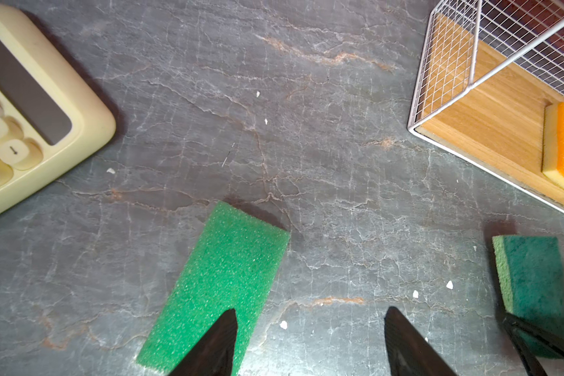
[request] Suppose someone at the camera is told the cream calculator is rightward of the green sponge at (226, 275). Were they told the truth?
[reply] no
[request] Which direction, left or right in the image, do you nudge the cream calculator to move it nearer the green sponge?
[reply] right
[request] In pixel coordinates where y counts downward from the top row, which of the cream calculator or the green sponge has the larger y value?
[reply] the green sponge
